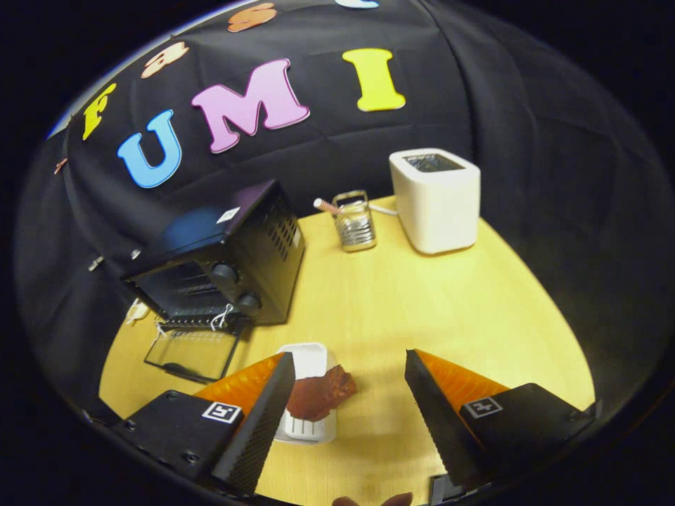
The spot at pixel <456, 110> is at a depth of 0.572 metres.
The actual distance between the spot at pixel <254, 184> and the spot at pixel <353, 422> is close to 0.772 metres.
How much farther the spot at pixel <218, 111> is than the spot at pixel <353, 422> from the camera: 0.332 metres.
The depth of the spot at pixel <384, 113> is 0.587 metres.
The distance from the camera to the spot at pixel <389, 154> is 0.672 metres.
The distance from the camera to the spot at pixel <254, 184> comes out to 0.713 metres.
